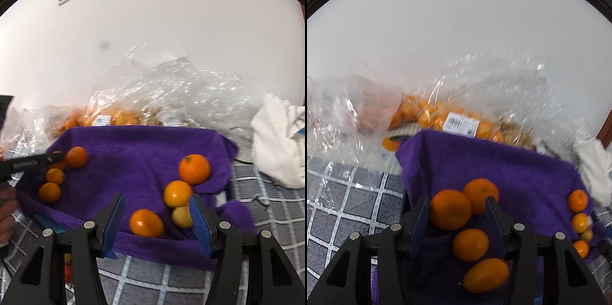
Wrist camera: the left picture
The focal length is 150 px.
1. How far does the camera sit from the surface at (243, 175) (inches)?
7.9 inches
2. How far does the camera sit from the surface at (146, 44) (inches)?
12.8 inches
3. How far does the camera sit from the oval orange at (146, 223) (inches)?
5.2 inches
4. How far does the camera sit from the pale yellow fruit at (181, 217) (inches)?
5.5 inches
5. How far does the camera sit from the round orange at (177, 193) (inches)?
6.3 inches
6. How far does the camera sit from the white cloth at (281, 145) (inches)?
6.3 inches
